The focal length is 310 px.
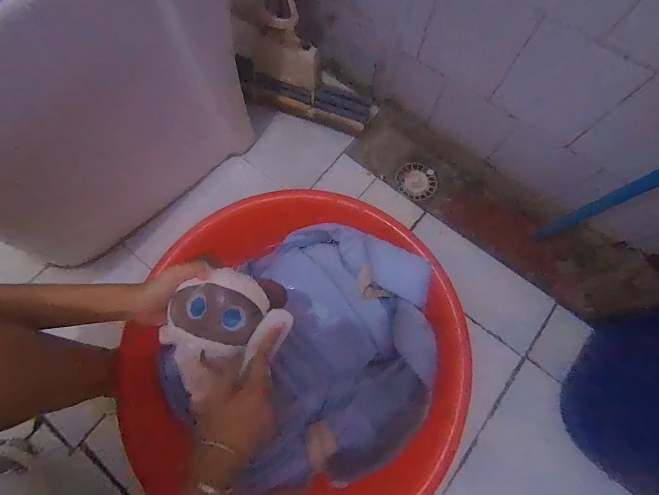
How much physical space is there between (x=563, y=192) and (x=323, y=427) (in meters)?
0.617

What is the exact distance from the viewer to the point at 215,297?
0.358 metres

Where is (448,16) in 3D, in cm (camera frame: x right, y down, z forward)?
(19.4, -37.4, 49.9)

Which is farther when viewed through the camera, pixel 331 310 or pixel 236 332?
pixel 331 310

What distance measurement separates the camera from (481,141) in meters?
0.650

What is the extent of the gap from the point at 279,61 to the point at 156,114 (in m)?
0.272

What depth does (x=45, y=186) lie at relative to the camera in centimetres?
48.4

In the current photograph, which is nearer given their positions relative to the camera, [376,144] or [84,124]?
[84,124]

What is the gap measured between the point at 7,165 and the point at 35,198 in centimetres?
6.3

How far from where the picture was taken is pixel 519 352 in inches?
22.33

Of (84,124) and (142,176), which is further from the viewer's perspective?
(142,176)

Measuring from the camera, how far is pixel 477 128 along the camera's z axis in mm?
634

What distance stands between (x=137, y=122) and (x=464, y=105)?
0.598 meters

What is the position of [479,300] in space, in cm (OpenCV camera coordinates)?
(30.2, 10.7, 61.8)

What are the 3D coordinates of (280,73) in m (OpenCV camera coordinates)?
(-0.102, -0.366, 0.648)

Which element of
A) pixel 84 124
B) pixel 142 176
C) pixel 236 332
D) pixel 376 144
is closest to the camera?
pixel 236 332

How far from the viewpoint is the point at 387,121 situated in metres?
0.693

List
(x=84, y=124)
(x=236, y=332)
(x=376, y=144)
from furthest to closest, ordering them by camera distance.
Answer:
(x=376, y=144)
(x=84, y=124)
(x=236, y=332)

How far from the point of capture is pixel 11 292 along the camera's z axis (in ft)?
1.079

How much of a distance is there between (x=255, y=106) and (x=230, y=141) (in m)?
0.162

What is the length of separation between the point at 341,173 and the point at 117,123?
0.421m

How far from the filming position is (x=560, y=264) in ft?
2.095

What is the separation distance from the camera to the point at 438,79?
597mm
